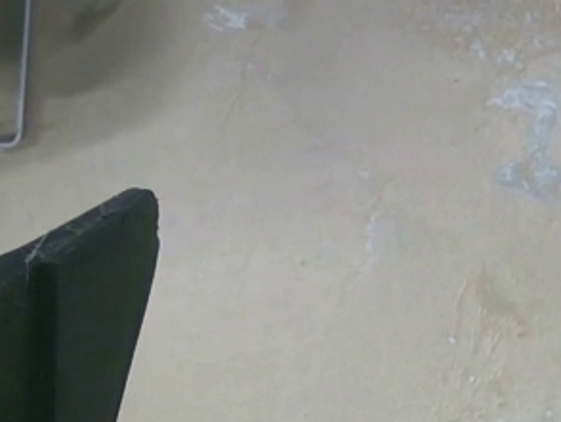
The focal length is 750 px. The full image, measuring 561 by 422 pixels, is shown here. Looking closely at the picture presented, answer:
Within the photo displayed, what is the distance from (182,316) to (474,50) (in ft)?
0.643

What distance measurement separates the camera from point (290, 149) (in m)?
0.377

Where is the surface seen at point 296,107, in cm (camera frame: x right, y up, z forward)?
(0.8, 5.2, 37.7)

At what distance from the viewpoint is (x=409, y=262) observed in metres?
0.361

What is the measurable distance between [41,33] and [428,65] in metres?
0.210

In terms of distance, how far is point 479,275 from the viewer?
0.352 metres

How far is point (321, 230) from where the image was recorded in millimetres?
373

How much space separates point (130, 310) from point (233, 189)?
0.804 feet

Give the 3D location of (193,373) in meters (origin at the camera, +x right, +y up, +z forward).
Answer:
(-0.042, -0.079, 0.390)

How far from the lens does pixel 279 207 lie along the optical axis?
0.379 m

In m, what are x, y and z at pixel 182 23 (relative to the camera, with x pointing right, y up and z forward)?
(-0.051, 0.098, 0.393)

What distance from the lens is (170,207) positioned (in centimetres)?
39.4

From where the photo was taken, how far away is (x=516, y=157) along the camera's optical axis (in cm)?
34.7

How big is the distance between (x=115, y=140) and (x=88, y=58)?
0.047 m

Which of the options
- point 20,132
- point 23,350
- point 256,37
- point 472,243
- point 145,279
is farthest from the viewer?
point 20,132

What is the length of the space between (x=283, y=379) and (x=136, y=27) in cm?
19.5

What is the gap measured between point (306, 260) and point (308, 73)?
0.093 m

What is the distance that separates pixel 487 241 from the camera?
351 millimetres

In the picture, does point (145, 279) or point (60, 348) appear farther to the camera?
point (145, 279)

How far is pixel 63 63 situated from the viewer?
41.1cm

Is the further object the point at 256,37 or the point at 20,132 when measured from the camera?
the point at 20,132

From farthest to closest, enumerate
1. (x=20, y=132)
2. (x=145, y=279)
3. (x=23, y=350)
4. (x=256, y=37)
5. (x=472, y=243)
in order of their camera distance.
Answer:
(x=20, y=132), (x=256, y=37), (x=472, y=243), (x=145, y=279), (x=23, y=350)
